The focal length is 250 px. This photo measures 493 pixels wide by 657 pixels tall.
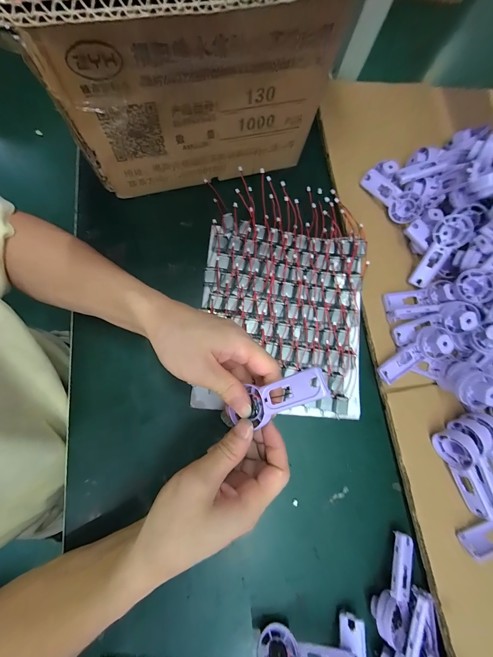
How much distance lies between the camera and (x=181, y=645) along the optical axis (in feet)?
0.83

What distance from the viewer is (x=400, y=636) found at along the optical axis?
255 millimetres

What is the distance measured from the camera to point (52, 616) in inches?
7.43

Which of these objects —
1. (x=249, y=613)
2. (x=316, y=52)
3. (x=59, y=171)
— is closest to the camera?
(x=316, y=52)

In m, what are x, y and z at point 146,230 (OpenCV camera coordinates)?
(-0.138, -0.135, 0.349)

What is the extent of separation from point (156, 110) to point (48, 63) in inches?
3.33

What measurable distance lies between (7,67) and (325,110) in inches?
60.67

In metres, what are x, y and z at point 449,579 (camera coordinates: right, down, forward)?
(0.230, 0.285, 0.288)

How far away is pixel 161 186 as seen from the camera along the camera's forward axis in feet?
1.14

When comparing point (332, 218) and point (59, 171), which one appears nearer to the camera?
point (332, 218)

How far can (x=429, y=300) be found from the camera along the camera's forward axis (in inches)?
13.22

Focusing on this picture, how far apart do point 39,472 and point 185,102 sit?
16.25 inches

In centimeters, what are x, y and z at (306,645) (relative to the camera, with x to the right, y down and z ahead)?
(5.9, 31.0, 24.8)

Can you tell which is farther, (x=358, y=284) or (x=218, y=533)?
(x=358, y=284)

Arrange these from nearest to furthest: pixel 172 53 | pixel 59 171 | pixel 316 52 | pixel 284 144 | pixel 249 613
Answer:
1. pixel 172 53
2. pixel 316 52
3. pixel 249 613
4. pixel 284 144
5. pixel 59 171

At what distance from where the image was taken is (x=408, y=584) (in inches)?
10.51

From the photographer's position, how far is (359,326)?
33.2 centimetres

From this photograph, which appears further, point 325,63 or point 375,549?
point 375,549

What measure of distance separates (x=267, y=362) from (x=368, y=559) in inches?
10.52

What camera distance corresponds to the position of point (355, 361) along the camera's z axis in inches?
12.57

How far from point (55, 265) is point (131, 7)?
0.665 ft

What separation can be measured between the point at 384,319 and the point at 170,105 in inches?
13.52

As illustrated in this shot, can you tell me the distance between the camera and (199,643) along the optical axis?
0.840 ft
